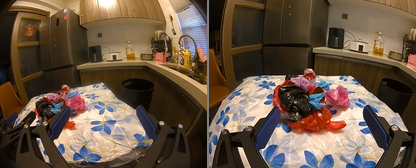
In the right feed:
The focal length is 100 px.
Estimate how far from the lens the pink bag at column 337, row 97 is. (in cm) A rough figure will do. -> Approximately 32 centimetres.
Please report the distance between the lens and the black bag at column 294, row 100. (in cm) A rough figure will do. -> Close to 28 centimetres.
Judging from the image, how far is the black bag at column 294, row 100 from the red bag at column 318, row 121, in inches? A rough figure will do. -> Estimated: 3 inches.
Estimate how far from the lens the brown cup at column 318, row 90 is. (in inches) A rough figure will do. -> Maybe 14 inches.
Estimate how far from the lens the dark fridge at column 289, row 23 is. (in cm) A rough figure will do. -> That's 96 centimetres.
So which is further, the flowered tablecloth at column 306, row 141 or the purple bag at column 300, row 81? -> the purple bag
